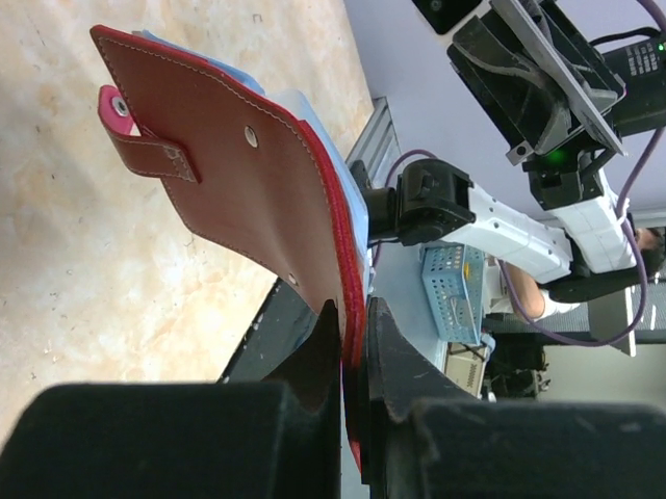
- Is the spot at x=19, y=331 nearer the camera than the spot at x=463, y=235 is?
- Yes.
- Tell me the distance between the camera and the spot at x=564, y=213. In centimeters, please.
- Roughly 43.3 cm.
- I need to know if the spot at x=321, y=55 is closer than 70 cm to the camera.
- Yes.
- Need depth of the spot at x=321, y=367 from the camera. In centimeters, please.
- Roughly 9.1 cm.
